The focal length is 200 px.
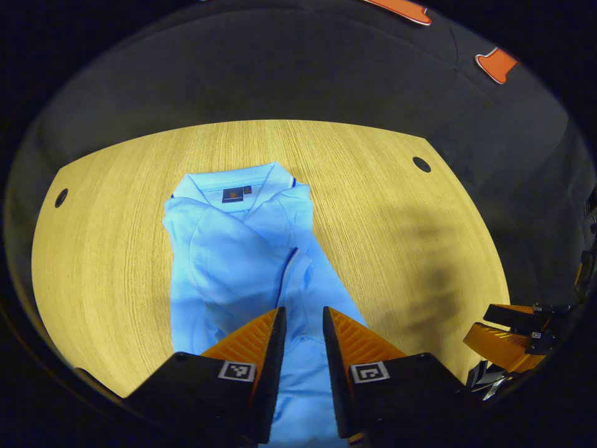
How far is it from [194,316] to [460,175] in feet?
2.348

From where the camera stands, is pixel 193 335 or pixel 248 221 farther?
pixel 248 221

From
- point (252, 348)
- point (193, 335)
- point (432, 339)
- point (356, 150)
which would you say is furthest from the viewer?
point (356, 150)

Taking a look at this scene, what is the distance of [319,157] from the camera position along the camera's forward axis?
0.350 meters

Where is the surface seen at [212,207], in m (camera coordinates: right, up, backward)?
(-0.106, 0.023, -0.229)

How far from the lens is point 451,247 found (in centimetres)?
29.0

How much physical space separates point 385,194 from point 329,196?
0.109m

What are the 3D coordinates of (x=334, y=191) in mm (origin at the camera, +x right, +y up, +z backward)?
(57, 59, -308)

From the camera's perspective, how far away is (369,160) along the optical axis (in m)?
0.372

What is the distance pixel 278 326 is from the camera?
0.113 metres

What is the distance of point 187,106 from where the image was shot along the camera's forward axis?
0.945 ft

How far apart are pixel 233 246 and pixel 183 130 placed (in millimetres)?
353

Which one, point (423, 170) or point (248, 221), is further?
point (423, 170)

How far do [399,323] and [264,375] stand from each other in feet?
0.720

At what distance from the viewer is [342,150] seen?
1.224ft

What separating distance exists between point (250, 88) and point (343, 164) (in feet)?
0.822

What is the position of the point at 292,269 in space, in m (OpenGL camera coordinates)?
(-0.007, -0.057, -0.214)

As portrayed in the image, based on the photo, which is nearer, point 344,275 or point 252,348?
point 252,348

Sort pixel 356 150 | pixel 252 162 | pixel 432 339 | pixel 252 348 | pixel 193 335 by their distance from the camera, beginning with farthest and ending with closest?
pixel 356 150, pixel 252 162, pixel 432 339, pixel 193 335, pixel 252 348

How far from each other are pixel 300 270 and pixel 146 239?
0.713 ft

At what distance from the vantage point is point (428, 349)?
189 millimetres

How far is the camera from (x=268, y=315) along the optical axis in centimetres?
12.9

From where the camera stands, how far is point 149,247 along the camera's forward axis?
0.214 m
